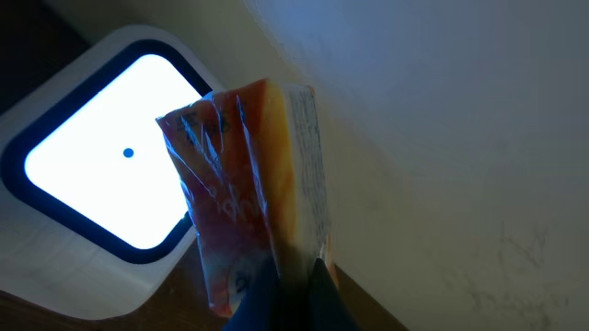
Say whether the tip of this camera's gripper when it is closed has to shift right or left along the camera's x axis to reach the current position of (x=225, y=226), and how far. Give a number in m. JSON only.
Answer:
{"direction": "left", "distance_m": 0.021}

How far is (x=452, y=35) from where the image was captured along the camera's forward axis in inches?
5.74

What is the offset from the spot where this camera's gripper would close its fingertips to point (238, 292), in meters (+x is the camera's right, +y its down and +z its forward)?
(-0.017, 0.007, 0.003)

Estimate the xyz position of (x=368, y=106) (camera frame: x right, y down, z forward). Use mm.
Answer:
(49, -37, 190)

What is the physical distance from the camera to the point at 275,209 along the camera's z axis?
0.078 m

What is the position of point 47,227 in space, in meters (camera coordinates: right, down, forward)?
(-0.093, 0.024, 0.112)

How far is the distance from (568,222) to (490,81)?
0.143 meters

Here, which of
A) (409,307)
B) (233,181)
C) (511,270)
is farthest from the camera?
(409,307)

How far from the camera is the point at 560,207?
20.9 cm

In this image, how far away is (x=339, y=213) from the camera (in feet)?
0.951

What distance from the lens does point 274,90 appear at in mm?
75

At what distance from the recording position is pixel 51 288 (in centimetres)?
12.5

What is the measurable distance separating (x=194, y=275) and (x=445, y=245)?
22.5cm

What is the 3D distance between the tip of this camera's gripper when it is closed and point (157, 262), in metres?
0.077

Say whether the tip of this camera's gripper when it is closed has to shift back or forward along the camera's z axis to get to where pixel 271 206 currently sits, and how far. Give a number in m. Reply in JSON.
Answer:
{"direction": "back", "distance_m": 0.017}

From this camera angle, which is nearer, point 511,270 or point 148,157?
point 148,157

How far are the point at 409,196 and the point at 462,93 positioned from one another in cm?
10.1

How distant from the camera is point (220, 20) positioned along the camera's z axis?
0.173 meters

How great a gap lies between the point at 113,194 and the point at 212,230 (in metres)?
0.063

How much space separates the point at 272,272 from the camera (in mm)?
81

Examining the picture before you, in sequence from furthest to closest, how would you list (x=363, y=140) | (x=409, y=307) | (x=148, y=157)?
(x=409, y=307) > (x=363, y=140) > (x=148, y=157)

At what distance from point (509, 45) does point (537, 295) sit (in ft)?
0.956

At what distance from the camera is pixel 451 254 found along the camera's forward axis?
0.949ft

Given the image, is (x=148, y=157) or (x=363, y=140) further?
(x=363, y=140)

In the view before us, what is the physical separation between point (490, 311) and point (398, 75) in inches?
13.67

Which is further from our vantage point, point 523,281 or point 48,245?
point 523,281

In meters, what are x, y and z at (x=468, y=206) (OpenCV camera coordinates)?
(0.139, 0.033, 0.233)
